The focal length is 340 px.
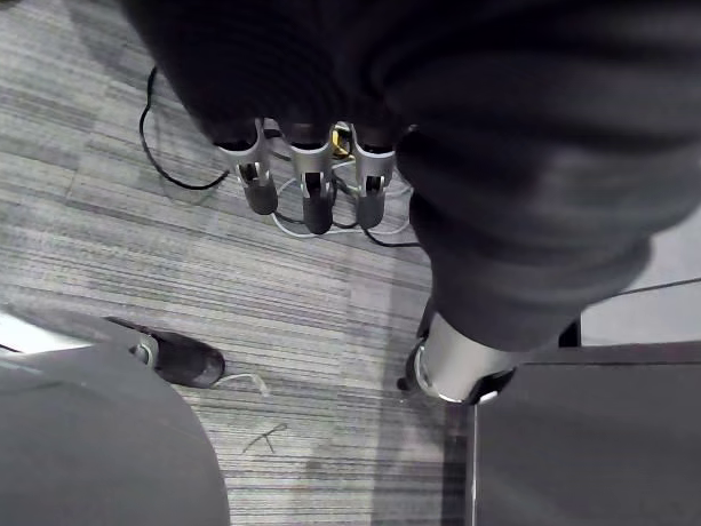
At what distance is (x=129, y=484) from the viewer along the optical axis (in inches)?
5.31

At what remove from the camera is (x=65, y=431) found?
0.467ft

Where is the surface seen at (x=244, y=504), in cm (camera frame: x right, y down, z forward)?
(-17.7, 40.5, 56.7)

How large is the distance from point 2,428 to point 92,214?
55.9 cm

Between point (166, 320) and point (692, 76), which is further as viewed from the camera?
point (166, 320)

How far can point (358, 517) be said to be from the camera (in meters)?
0.627

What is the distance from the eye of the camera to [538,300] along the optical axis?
0.072 m

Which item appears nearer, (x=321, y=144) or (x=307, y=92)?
(x=307, y=92)

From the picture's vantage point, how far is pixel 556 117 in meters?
0.047

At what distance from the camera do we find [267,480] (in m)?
0.587

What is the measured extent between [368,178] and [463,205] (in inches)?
3.52

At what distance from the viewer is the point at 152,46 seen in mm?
70

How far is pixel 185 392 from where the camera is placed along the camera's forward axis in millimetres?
565

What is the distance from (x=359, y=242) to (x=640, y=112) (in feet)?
2.267

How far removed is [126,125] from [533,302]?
0.758 meters

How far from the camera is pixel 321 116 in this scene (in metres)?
0.084

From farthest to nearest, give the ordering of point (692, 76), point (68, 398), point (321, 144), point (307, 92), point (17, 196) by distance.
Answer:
point (17, 196)
point (68, 398)
point (321, 144)
point (307, 92)
point (692, 76)

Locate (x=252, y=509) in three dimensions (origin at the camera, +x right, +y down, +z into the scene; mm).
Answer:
(-165, 415, 569)

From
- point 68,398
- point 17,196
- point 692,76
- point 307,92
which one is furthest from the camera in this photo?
point 17,196

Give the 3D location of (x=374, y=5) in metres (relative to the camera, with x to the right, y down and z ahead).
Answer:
(0.004, -0.037, 0.050)

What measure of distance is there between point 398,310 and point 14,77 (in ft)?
2.648

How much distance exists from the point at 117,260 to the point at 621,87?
0.678 meters
